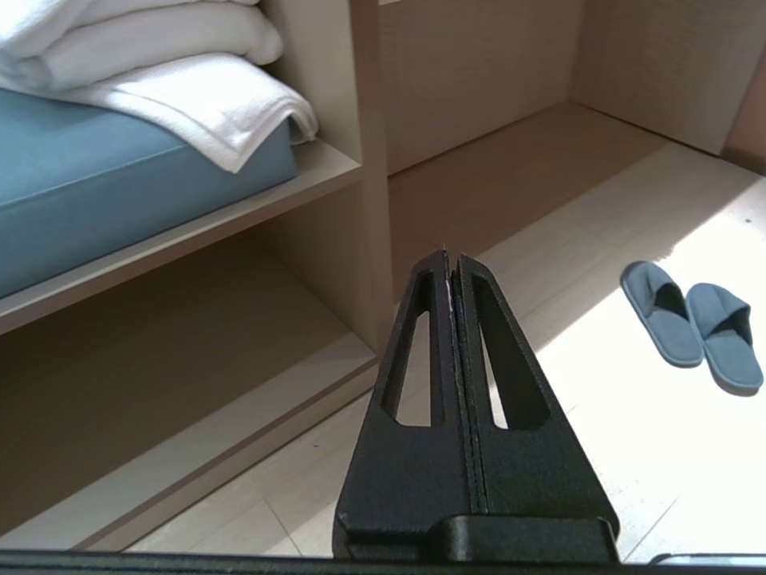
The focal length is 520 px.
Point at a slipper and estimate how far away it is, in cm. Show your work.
Location: (653, 292)
Opposite edges: (644, 326), (684, 303)
Apparent size = sqrt((684 - 644)^2 + (326 - 303)^2) = 46 px
Actual size: about 9.0 cm
Distance = focal length * actual size / apparent size = 520 * 9.0 / 46 = 101.7 cm
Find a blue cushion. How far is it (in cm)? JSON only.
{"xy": [39, 182], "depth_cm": 45.2}
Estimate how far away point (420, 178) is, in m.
1.414
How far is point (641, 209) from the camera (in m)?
1.293
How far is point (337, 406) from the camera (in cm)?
87.0
